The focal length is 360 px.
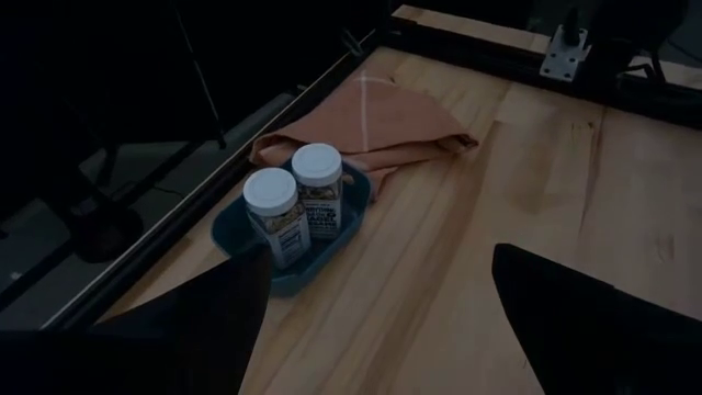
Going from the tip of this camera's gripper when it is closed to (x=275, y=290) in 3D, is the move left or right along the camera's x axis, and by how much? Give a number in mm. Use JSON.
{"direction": "left", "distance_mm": 82}

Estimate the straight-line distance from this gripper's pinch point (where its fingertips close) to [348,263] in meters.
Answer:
0.27

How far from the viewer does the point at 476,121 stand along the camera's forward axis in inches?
20.83

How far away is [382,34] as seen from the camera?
686 millimetres

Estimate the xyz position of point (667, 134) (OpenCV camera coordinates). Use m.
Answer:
(0.450, -0.095, 0.503)

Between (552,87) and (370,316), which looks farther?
(552,87)

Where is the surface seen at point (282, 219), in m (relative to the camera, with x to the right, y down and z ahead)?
(-0.061, 0.017, 0.308)

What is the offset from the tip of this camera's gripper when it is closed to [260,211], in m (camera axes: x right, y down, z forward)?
(-0.087, -0.011, 0.184)

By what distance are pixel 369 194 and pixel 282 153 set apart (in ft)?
0.46

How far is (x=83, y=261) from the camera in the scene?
52.92 inches

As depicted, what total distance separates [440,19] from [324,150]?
0.57m

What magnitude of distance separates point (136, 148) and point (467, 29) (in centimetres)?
169.4

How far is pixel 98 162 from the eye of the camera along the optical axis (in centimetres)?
170.7

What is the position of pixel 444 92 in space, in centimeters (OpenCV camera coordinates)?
(14.9, -17.6, 57.6)

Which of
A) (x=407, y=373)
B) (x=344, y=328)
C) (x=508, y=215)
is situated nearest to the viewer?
(x=407, y=373)

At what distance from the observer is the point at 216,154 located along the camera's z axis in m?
1.73

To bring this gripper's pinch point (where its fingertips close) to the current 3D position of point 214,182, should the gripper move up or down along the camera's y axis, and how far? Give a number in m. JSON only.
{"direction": "up", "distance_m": 0.041}

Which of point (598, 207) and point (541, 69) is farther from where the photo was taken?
point (541, 69)

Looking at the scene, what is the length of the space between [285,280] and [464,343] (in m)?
0.17

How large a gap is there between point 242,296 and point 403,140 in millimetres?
399

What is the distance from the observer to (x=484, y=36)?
27.10 inches

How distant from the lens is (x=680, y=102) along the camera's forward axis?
1.696 ft

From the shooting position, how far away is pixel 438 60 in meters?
0.64

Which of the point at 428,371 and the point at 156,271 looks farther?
the point at 156,271

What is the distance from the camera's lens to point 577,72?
0.55 meters

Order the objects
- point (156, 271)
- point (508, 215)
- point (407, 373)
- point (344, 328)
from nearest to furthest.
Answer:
1. point (407, 373)
2. point (344, 328)
3. point (156, 271)
4. point (508, 215)

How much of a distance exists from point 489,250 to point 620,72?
0.37 metres
